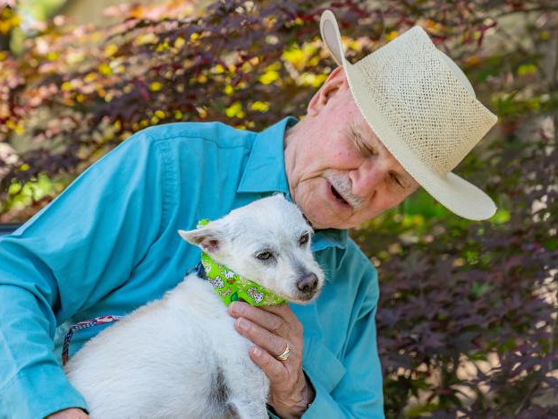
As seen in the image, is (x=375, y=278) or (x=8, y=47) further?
(x=8, y=47)

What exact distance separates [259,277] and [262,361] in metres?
0.24

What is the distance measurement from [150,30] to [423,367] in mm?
2361

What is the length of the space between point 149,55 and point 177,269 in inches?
63.7

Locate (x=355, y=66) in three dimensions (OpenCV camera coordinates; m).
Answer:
(0.25, -0.46, 2.62)

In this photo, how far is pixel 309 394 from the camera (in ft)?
8.70

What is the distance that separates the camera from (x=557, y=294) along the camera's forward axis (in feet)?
13.0

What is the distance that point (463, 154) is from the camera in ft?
9.00

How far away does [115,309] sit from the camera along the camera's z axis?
2569mm

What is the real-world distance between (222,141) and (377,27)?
5.23 ft

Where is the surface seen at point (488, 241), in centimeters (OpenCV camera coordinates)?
(102, 15, 399)

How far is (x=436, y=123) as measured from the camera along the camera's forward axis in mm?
2562

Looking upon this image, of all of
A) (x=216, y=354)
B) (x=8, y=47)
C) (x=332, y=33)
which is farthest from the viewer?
(x=8, y=47)

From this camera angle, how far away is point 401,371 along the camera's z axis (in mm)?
3968

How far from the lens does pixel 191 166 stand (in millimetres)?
2616

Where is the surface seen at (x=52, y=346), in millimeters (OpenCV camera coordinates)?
(-612, 371, 2154)

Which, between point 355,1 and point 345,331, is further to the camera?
point 355,1

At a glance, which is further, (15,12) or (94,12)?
(94,12)

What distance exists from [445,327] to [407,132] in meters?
1.51

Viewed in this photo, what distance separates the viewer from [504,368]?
11.5ft

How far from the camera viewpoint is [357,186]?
253cm

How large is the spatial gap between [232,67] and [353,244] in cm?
127

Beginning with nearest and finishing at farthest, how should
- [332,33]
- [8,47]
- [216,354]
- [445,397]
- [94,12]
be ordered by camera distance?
[216,354] < [332,33] < [445,397] < [8,47] < [94,12]
